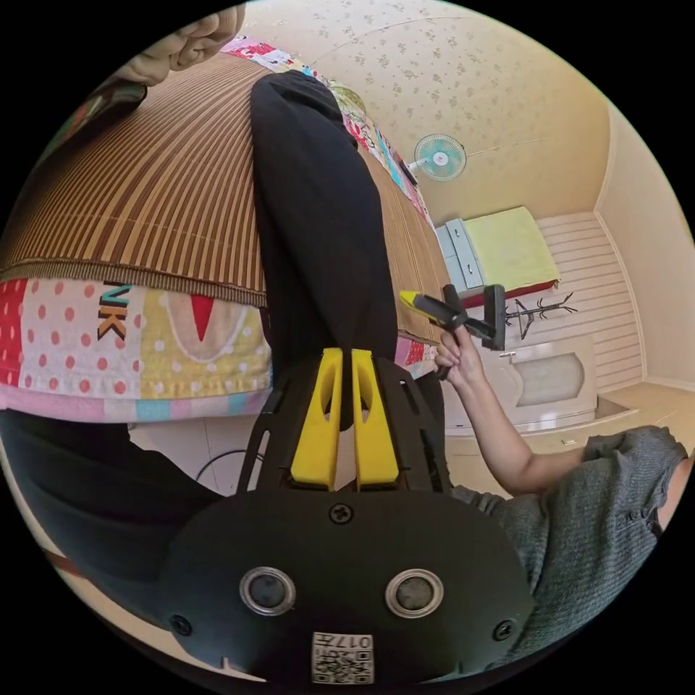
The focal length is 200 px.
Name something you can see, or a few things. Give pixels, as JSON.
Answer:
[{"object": "fan", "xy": [441, 156]}, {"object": "patchwork quilt", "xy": [108, 340]}, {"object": "black pants", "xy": [318, 217]}, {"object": "cabinet", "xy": [550, 376]}]

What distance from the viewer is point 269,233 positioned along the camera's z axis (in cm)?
19.3

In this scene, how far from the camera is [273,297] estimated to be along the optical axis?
196mm

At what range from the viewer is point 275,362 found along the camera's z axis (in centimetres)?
20.6
